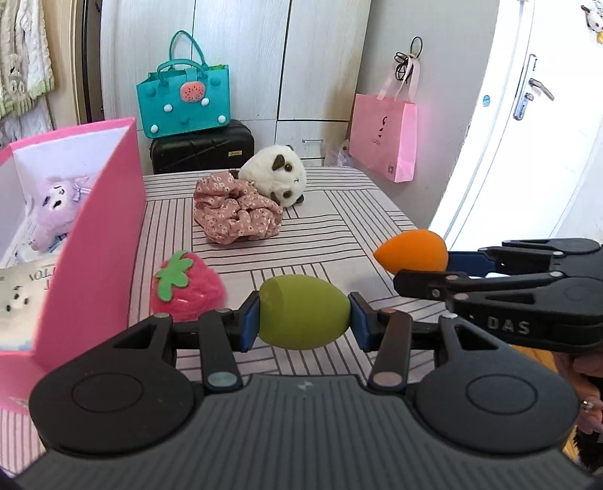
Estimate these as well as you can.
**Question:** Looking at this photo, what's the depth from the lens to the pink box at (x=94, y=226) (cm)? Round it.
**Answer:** Roughly 15 centimeters

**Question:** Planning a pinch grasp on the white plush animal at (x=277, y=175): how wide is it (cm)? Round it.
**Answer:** Roughly 6 centimeters

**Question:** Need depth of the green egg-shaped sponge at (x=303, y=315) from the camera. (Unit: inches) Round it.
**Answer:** Roughly 5 inches

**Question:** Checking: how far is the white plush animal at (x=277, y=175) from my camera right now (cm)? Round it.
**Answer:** Roughly 31 centimeters

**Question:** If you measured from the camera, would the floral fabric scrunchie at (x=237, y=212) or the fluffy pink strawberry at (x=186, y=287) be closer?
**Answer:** The fluffy pink strawberry

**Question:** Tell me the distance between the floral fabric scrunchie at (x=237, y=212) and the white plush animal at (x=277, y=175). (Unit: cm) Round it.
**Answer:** Roughly 6 centimeters

